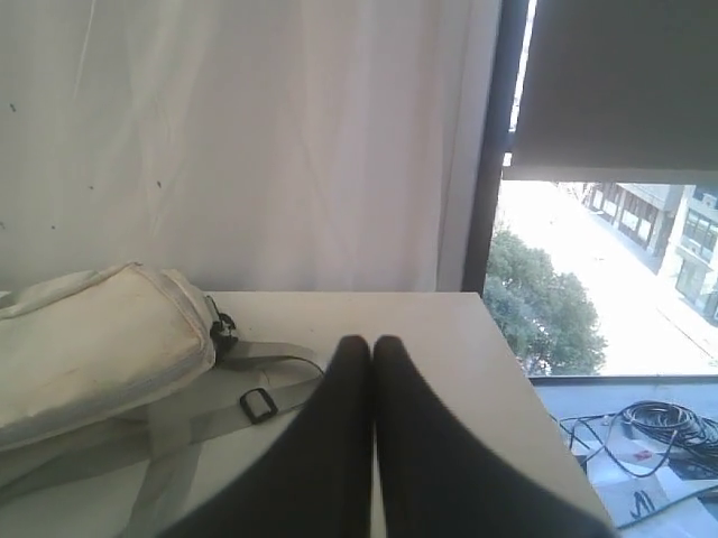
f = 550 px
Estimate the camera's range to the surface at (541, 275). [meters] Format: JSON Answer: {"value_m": 1.654}
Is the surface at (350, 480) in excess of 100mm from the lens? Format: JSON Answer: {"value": false}
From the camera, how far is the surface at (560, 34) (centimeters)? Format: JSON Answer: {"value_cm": 111.2}
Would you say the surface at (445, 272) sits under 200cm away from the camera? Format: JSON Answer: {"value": true}
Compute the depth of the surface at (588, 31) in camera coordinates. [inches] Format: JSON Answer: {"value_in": 43.9}
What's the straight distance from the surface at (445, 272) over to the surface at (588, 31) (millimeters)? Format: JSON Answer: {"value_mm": 562}
